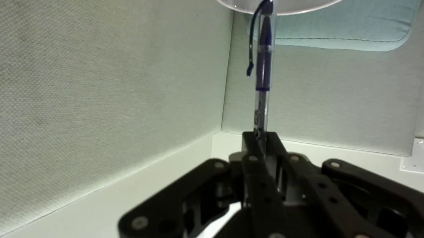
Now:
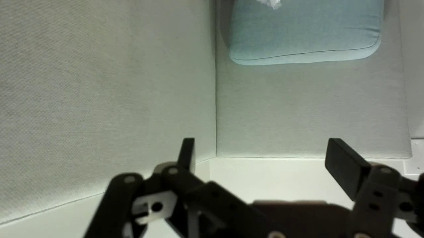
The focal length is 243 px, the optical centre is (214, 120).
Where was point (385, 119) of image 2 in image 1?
[393, 116]
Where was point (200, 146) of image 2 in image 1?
[207, 123]
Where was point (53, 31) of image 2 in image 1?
[79, 30]
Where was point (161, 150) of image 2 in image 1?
[171, 133]
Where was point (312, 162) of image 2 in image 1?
[314, 148]
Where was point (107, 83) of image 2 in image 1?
[127, 76]
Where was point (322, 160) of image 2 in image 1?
[322, 147]
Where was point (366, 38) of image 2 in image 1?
[395, 31]
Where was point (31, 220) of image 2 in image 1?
[58, 216]
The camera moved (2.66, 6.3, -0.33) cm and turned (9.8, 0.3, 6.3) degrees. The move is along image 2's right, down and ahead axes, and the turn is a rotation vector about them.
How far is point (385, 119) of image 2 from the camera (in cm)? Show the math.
In image 1: (393, 116)
Lens distortion: small
Without the rotation = (393, 116) rotated by (-9.8, -0.3, -6.3) degrees = (393, 138)
Parallax in y = 138 - 119 = 19 px
Pixels from centre = 138 - 120 = 18 px
Depth = (focal length * move down - pixels from centre * move ahead) / parallax = (243 * 6.3 - 18 * (-0.33)) / 19 = (1530.9 - (-5.94)) / 19 = 1536.84 / 19 = 80.9 cm
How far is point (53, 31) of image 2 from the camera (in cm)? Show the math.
In image 1: (79, 30)
Lens distortion: small
Without the rotation = (79, 30) rotated by (-9.8, -0.3, -6.3) degrees = (76, 89)
Parallax in y = 89 - 31 = 58 px
Pixels from centre = 89 - 120 = -31 px
Depth = (focal length * move down - pixels from centre * move ahead) / parallax = (243 * 6.3 - (-31) * (-0.33)) / 58 = (1530.9 - 10.23) / 58 = 1520.67 / 58 = 26.2 cm
